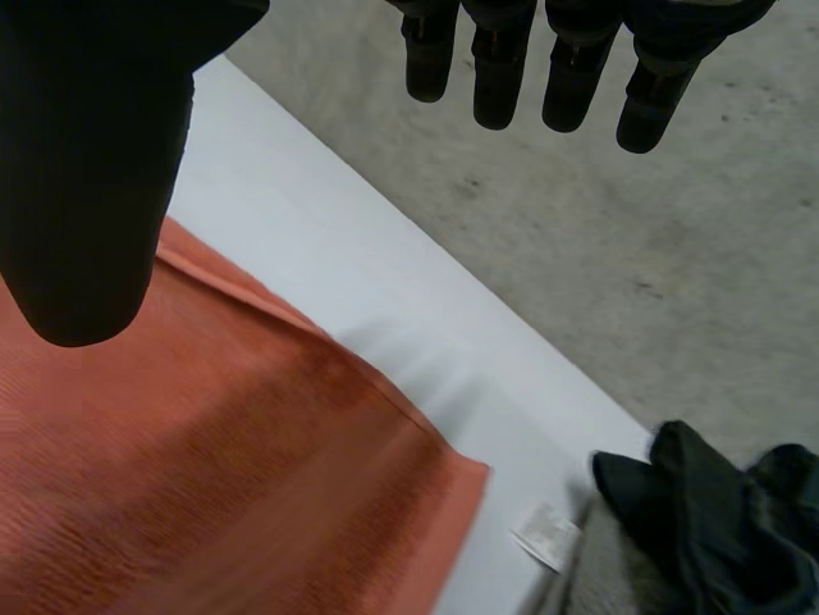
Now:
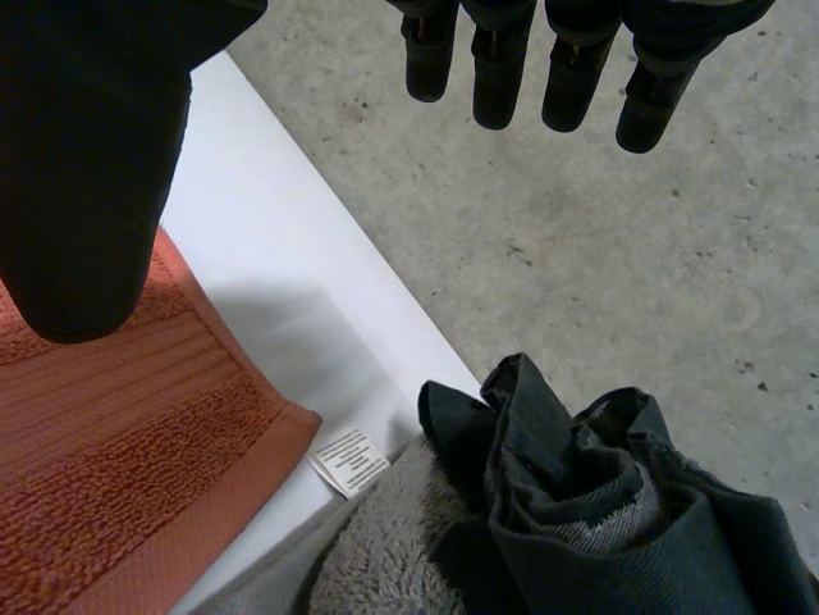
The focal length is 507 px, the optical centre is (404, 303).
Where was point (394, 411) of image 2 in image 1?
[567, 473]
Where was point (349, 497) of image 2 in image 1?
[558, 570]
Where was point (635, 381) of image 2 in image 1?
[795, 393]
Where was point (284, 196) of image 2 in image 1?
[427, 289]
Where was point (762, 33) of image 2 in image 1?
out of view
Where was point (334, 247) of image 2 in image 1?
[477, 323]
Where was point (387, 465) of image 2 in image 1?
[577, 532]
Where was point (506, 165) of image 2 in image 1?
[618, 210]
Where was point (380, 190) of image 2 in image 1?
[502, 253]
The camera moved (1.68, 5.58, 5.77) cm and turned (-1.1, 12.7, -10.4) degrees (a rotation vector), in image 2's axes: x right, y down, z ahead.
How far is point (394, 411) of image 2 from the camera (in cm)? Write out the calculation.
In image 1: (567, 473)
Lens distortion: small
Corrected for the turn = (567, 473) rotated by (1.1, -12.7, 10.4) degrees = (419, 472)
Disparity in y = 472 - 411 = 61 px
Pixels from centre = 472 - 303 = 169 px
Depth = (focal length * move down - pixels from centre * move ahead) / disparity = (507 * 5.58 - 169 * 5.77) / 61 = (2829.06 - 975.13) / 61 = 1853.93 / 61 = 30.4 cm
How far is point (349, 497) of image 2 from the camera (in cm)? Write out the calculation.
In image 1: (558, 570)
Lens distortion: small
Corrected for the turn = (558, 570) rotated by (1.1, -12.7, 10.4) degrees = (394, 562)
Disparity in y = 562 - 497 = 65 px
Pixels from centre = 562 - 303 = 259 px
Depth = (focal length * move down - pixels from centre * move ahead) / disparity = (507 * 5.58 - 259 * 5.77) / 65 = (2829.06 - 1494.43) / 65 = 1334.63 / 65 = 20.5 cm
